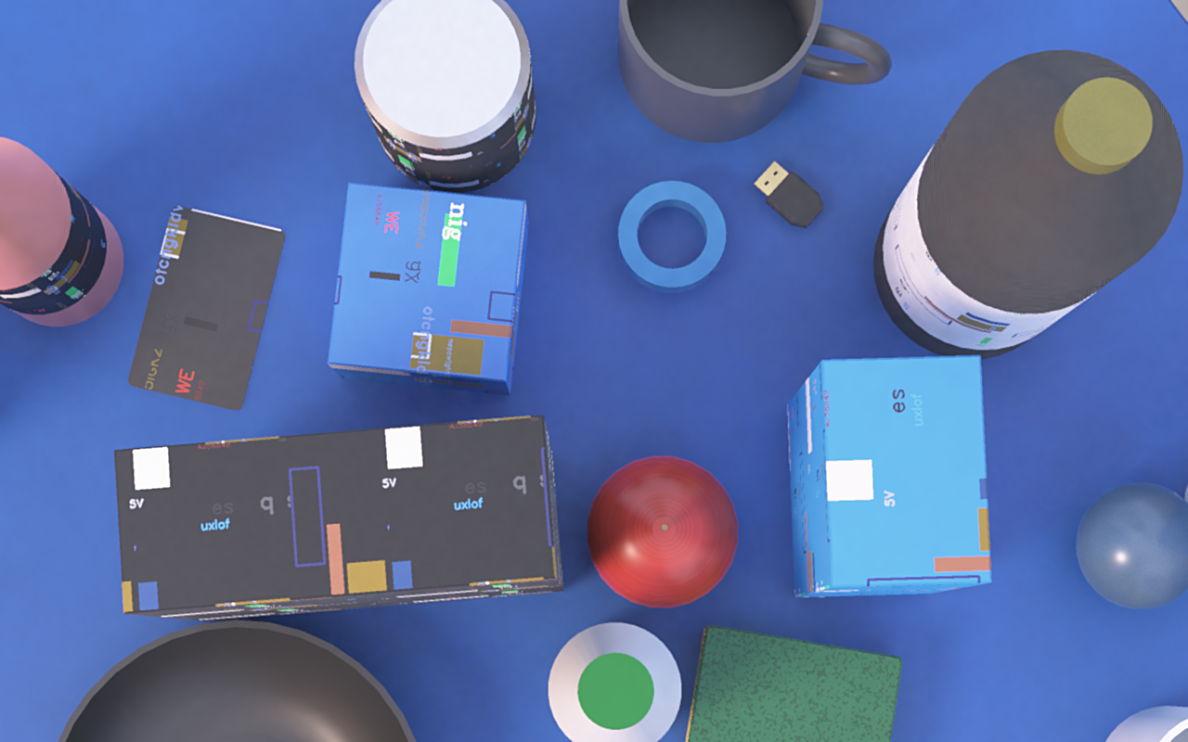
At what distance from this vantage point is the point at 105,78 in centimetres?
115.0

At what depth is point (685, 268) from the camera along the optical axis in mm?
1121

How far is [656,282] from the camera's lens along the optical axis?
3.674 ft

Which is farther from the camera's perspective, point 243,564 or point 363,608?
point 363,608

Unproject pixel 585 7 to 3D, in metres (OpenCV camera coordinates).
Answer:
(-0.004, -0.169, 1.154)

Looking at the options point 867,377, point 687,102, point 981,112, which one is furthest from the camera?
point 687,102

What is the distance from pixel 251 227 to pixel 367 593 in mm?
271

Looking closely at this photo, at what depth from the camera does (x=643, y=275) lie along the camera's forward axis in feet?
3.675

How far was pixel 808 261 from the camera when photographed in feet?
3.741

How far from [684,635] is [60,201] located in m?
0.339

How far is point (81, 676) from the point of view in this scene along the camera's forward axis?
1119mm

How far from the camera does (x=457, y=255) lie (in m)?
1.081

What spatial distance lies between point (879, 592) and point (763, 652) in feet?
0.208

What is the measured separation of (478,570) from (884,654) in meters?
0.244

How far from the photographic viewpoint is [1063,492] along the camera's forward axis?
1.128m

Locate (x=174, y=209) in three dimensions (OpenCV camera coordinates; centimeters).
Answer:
(-19.3, -7.5, 114.2)

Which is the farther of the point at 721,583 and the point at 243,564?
the point at 721,583
